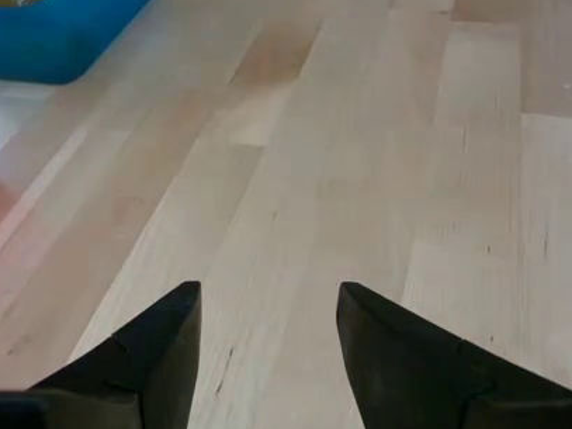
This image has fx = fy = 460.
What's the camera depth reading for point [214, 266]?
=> 9.3 in.
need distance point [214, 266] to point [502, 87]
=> 8.8 in.
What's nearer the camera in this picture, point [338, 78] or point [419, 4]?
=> Point [338, 78].
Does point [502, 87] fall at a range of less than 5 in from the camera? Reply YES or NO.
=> NO.
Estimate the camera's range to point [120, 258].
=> 9.6 in.
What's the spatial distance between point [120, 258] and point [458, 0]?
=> 13.5 in.
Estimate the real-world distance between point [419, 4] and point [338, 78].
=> 4.8 in.
